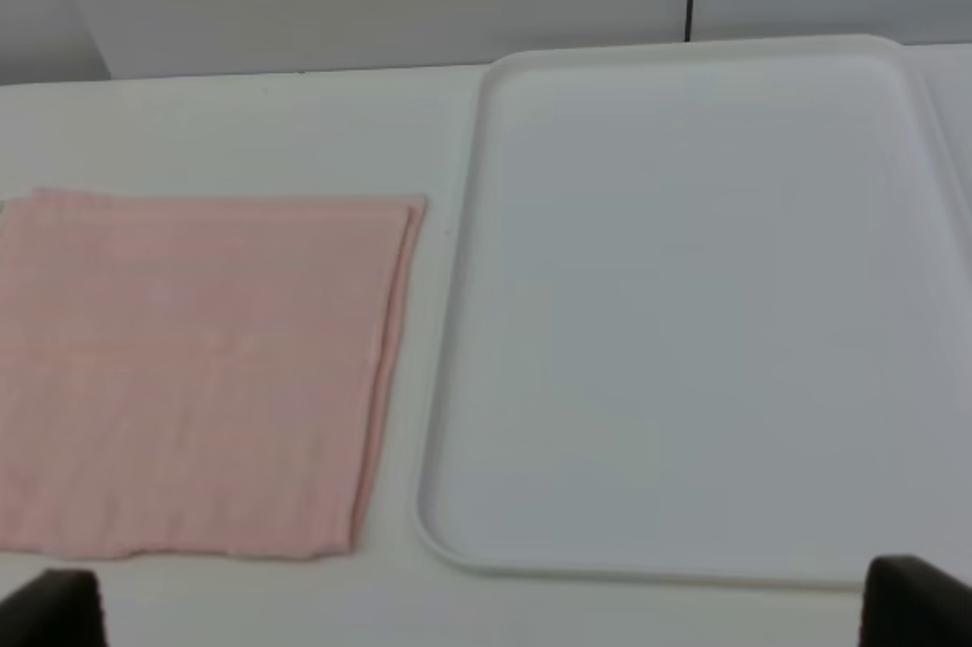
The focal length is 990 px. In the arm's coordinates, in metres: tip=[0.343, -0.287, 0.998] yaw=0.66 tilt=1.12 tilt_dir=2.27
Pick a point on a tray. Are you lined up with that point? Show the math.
Tray: at (697, 294)
Where the gripper would land if lowered straight down: below the picture
Error right in the picture ≈ 0.116 m
Error up in the picture ≈ 0.310 m
Picture right, in the arm's axes = (cos(yaw), sin(yaw)) = (cos(0.66), sin(0.66)) = (0.790, 0.613)
Picture up, in the arm's axes = (-sin(yaw), cos(yaw)) = (-0.613, 0.790)
Move = error right × picture right + error up × picture up = 0.116 × (0.790, 0.613) + 0.310 × (-0.613, 0.790) = (-0.098, 0.316) m
Goal = tip + move = (0.343, -0.287) + (-0.098, 0.316) = (0.245, 0.029) m
Distance to move = √((-0.098)² + 0.316²) = 0.331 m
Lined up (within 0.02 m)? 0.331 ≥ 0.02, so no
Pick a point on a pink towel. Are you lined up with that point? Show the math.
Pink towel: at (175, 367)
Where the gripper would land if lowered straight down: below the picture
Error right in the picture ≈ -0.154 m
Error up in the picture ≈ 0.283 m
Picture right, in the arm's axes = (cos(yaw), sin(yaw)) = (cos(0.66), sin(0.66)) = (0.790, 0.613)
Picture up, in the arm's axes = (-sin(yaw), cos(yaw)) = (-0.613, 0.790)
Move = error right × picture right + error up × picture up = -0.154 × (0.790, 0.613) + 0.283 × (-0.613, 0.790) = (-0.295, 0.129) m
Goal = tip + move = (0.343, -0.287) + (-0.295, 0.129) = (0.048, -0.158) m
Distance to move = √((-0.295)² + 0.129²) = 0.322 m
Lined up (within 0.02 m)? 0.322 ≥ 0.02, so no
